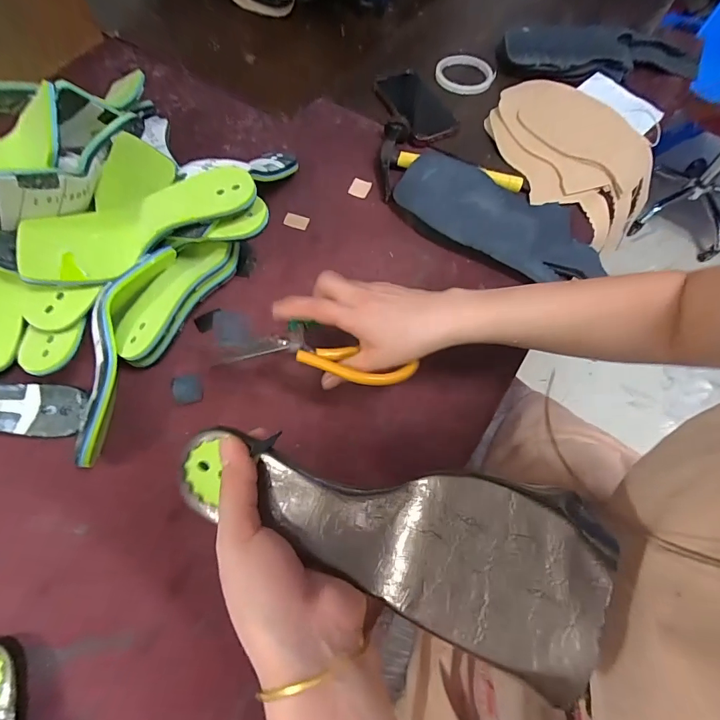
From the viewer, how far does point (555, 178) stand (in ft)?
1.864

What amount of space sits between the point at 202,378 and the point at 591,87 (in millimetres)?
729

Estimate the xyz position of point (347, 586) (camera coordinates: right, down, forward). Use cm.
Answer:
(-0.7, 12.2, 22.7)

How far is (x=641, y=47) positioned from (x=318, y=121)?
1.871 feet

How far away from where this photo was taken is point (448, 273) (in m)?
0.520

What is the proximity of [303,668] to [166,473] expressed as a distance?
255 millimetres

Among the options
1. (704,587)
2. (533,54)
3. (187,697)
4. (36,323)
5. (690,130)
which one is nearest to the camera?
(704,587)

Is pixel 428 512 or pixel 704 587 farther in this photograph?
pixel 428 512

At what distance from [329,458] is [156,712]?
22.5cm

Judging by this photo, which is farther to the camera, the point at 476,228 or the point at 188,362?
the point at 476,228

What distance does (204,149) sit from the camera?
60.4cm

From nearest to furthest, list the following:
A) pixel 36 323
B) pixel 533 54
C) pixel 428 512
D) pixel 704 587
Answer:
pixel 704 587 < pixel 428 512 < pixel 36 323 < pixel 533 54

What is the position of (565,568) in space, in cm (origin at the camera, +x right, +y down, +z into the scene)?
(8.7, 8.8, 17.7)

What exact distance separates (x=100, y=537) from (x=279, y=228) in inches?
14.98

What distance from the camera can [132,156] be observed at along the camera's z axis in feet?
1.463

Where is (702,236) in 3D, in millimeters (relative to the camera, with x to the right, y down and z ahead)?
(1182, -427, 1439)

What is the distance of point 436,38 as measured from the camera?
713 mm

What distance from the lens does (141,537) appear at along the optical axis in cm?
36.6

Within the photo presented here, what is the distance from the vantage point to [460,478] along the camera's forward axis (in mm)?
226

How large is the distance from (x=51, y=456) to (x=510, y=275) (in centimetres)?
52.4

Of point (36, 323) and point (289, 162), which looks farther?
point (289, 162)

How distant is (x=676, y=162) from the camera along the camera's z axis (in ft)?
5.018

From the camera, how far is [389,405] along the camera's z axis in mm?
425
